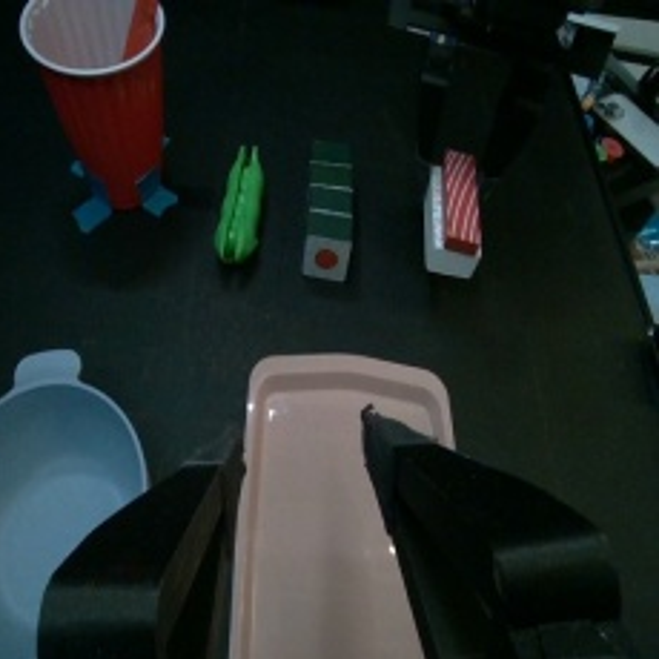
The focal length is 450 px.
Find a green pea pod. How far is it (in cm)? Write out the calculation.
Position in the image: (244, 204)
Edge pixels: (220, 203), (260, 208)
Size in the image = √((260 − 220)² + (208 − 203)²) = 40 px
Real size ≈ 3.4 cm
Depth = focal length × real size / size in the image = 450 × 3.4 / 40 = 38.2 cm
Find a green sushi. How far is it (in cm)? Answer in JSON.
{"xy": [330, 210], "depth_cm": 36.3}
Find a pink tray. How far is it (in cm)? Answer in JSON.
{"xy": [313, 577], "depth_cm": 29.3}
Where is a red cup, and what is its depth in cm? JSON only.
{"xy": [98, 101], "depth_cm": 32.6}
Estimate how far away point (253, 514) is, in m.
0.30
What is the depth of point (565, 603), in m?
0.07
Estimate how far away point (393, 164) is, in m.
0.45
